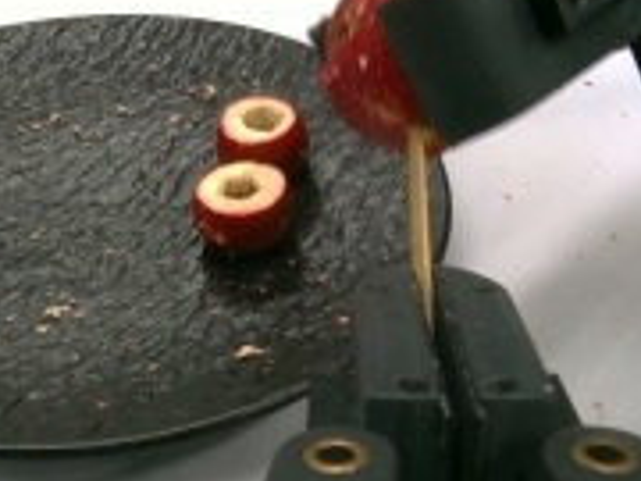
[request] Looking at this photo, what's the depth of pixel [539, 169], in cm? A rough figure will do.
[reply] 30 cm
[request] How far is pixel [550, 69] to pixel [215, 258], in cm? A rough figure will do.
[reply] 14 cm
[request] Estimate, in the real 3D scene, the distance from pixel [418, 23] to pixel [621, 122]. (in cm) A rough figure will do.
[reply] 24 cm
[request] Which one is less deep in the scene, pixel [550, 69] or pixel [186, 30]?
[reply] Pixel [550, 69]
